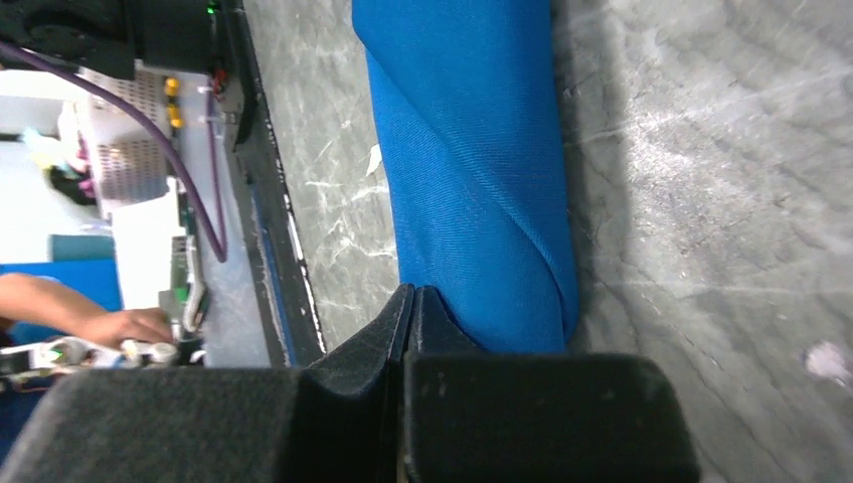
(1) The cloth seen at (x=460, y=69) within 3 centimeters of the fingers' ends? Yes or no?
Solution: no
